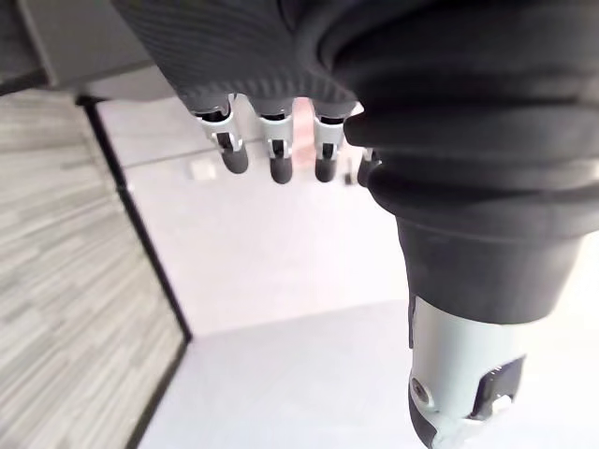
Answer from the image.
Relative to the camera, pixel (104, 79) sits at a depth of 27.9 in.
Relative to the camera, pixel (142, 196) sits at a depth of 50.0 in.
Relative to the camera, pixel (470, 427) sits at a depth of 3.0 in.
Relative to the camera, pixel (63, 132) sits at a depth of 38.9 in.
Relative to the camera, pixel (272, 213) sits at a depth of 52.5 in.
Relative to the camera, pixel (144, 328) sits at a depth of 48.3 in.
